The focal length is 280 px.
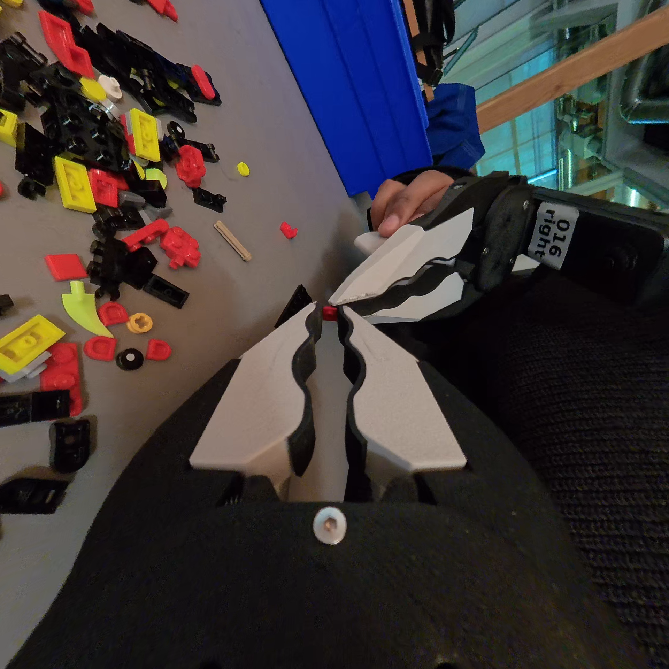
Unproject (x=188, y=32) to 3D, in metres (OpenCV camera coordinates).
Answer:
(-0.085, -0.176, 0.163)

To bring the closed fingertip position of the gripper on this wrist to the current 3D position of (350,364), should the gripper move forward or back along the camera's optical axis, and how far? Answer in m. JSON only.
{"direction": "back", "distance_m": 0.045}

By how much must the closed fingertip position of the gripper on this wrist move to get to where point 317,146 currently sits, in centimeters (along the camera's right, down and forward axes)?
(-1.8, -18.4, 14.3)

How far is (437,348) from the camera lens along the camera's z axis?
0.916 feet

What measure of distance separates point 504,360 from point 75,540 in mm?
249

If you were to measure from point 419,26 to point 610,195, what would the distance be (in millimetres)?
3679

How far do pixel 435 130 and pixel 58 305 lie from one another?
259.1 cm

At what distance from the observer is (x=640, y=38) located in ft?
5.705

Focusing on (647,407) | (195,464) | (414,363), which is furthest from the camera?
(647,407)

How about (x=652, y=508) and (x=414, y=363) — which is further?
(x=652, y=508)

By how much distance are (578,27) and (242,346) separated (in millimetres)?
5666

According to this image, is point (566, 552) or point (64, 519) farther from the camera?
point (64, 519)

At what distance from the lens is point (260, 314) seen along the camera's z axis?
169 mm

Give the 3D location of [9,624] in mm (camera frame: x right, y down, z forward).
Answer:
(-79, 71, 69)

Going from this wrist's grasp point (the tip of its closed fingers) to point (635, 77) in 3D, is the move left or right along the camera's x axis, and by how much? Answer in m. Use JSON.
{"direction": "right", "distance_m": 2.714}

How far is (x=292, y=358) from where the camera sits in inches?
3.77

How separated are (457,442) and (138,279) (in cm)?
12.4

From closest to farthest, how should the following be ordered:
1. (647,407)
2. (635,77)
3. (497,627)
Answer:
(497,627), (647,407), (635,77)

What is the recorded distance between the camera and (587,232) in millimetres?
165

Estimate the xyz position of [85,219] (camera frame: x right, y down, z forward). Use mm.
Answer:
(-88, -41, 100)

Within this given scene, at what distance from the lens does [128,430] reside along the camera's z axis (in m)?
0.098

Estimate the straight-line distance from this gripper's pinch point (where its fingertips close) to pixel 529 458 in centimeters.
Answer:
14.9

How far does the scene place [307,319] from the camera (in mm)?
119

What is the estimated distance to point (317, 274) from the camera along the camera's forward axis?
0.239m

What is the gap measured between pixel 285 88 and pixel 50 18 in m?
0.204

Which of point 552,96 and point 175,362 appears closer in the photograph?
point 175,362

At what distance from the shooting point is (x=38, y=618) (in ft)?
0.238
